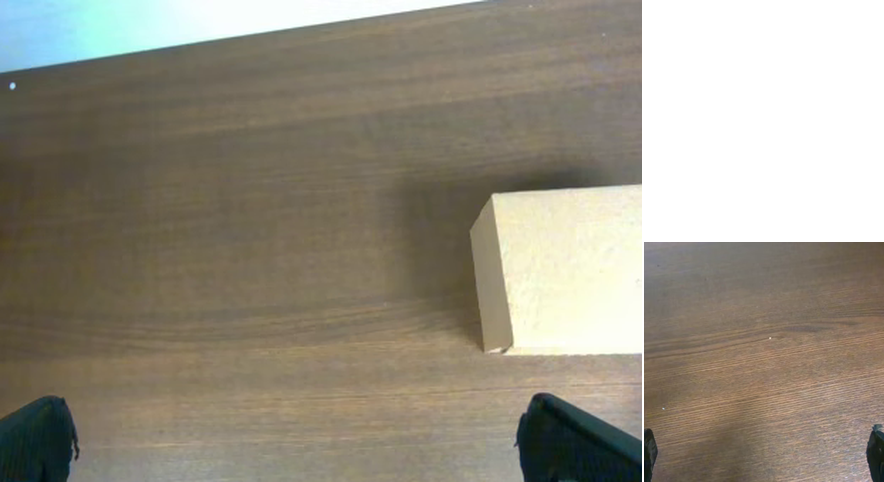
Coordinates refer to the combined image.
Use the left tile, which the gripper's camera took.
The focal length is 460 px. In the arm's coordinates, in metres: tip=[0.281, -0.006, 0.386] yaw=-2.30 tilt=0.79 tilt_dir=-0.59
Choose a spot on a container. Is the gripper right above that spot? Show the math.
Container: at (624, 270)
Going straight down, the gripper lands at: (356, 413)
Error right in the picture ≈ 0.223 m
Error up in the picture ≈ 0.111 m
Picture right, in the arm's axes = (cos(yaw), sin(yaw)) = (cos(-2.30), sin(-2.30)) = (-0.666, -0.746)
Picture up, in the arm's axes = (-sin(yaw), cos(yaw)) = (0.746, -0.666)
Move = error right * picture right + error up * picture up = 0.223 * (-0.666, -0.746) + 0.111 * (0.746, -0.666) = (-0.066, -0.240) m
New position = tip + move = (0.281, -0.006) + (-0.066, -0.240) = (0.215, -0.246) m
Length of the move = sqrt((-0.066)^2 + (-0.240)^2) = 0.249 m
Lined up (within 0.02 m)? 0.249 >= 0.02, so no
